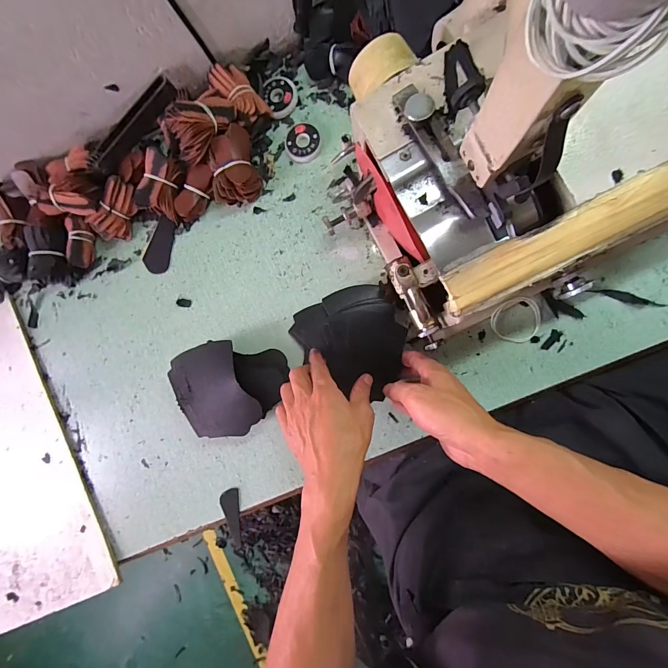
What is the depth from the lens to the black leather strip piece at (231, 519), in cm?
47.1
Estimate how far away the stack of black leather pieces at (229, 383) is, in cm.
45.1
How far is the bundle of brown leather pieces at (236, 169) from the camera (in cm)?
45.9
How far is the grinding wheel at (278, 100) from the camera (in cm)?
46.7
